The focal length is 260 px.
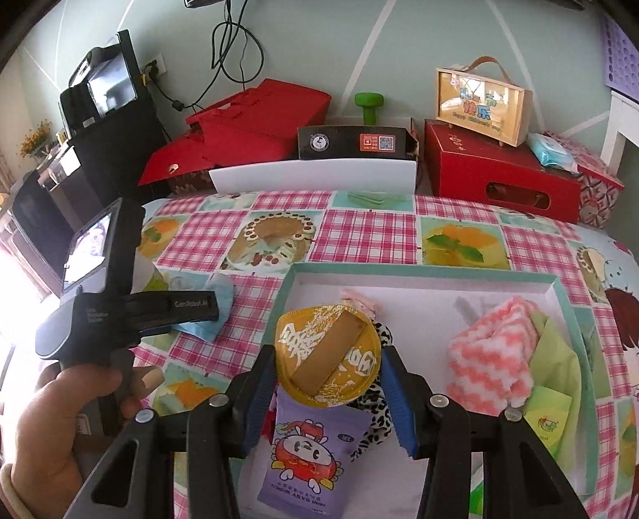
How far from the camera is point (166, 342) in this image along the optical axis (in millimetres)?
249

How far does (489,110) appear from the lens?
1.241 ft

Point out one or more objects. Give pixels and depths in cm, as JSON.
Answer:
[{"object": "teal-rimmed white tray", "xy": [427, 277], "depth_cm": 23.0}, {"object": "round yellow foil-lidded cup", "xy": [328, 361], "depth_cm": 10.7}]

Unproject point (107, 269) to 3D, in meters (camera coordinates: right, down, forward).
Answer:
(-0.126, 0.002, 0.116)

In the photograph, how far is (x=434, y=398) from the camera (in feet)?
0.223

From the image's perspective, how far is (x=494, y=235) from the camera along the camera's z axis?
0.280m

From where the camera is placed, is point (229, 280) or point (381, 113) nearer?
point (229, 280)

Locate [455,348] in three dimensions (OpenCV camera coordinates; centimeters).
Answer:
(10.0, 6.3, 16.2)

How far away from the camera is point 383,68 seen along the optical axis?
0.509 m

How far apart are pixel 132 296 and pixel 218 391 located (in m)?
0.125

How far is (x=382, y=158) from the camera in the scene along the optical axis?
0.399 m

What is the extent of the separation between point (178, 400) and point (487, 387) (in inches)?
10.54

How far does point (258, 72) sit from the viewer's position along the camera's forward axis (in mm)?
579

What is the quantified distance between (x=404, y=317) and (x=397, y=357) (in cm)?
13.4

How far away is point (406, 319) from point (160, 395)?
257mm

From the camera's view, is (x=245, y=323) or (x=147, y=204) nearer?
(x=245, y=323)

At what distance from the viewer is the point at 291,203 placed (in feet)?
1.265

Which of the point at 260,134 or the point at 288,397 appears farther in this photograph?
the point at 260,134
